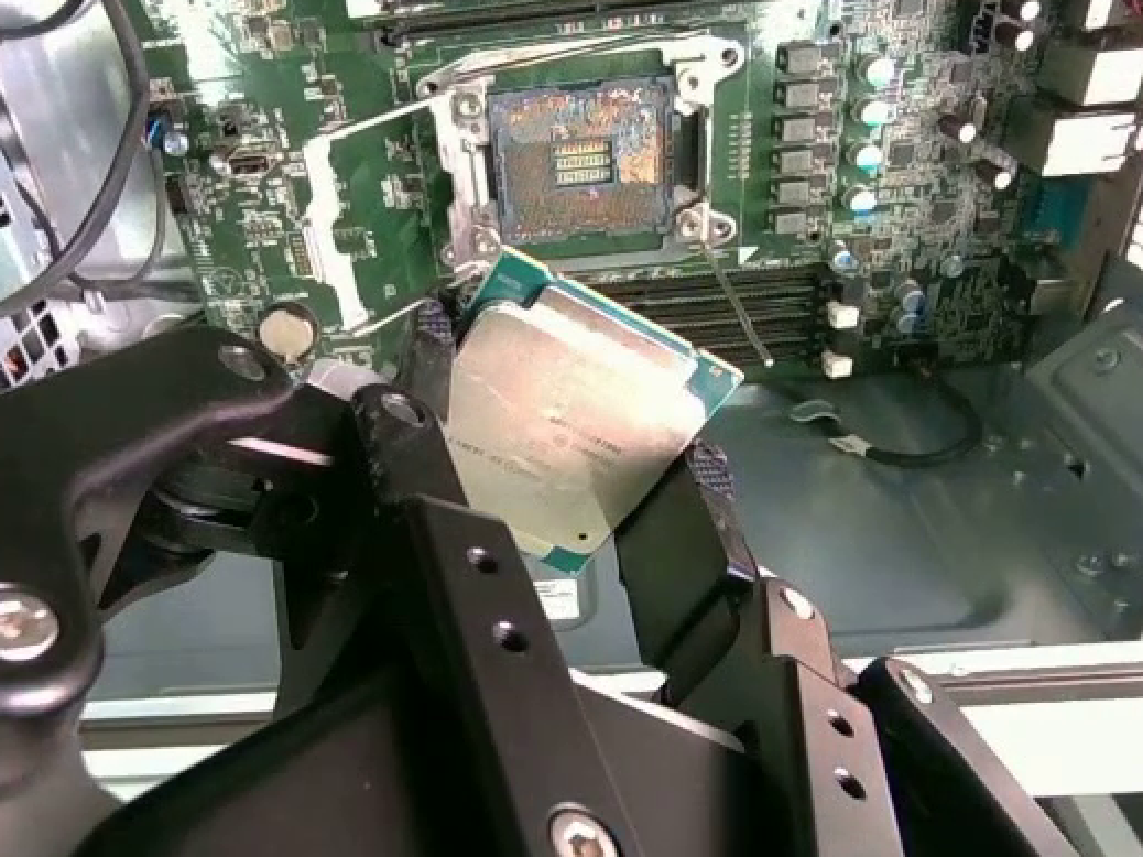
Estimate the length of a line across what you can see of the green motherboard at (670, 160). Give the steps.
True span ≈ 28.3 cm
Edges: (168, 160), (1060, 160)
Span in pixels = 1060 - 168 = 892 px
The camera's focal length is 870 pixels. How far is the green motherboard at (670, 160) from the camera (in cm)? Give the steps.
Distance from the camera = focal length × true span / span in pixels = 870 × 28.3 / 892 = 27.6 cm
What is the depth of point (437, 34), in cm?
26.7
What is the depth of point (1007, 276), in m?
0.305
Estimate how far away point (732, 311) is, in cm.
31.9
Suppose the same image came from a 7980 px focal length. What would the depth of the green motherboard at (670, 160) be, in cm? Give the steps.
Distance from the camera = focal length × true span / span in pixels = 7980 × 28.3 / 892 = 253.2 cm
